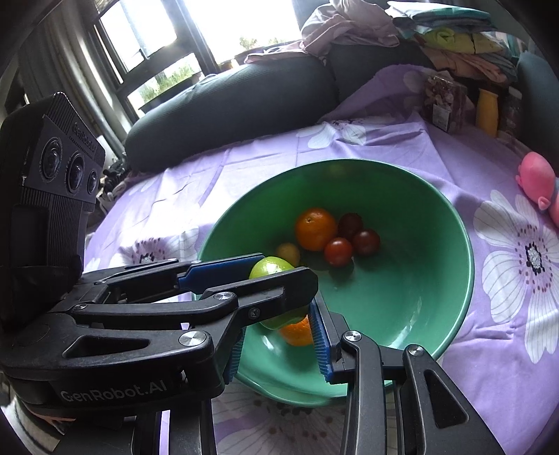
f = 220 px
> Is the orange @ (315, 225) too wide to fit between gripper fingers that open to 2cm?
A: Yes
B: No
A
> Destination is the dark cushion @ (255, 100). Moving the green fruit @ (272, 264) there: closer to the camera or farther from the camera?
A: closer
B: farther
B
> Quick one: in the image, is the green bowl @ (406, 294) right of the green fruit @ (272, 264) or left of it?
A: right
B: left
A
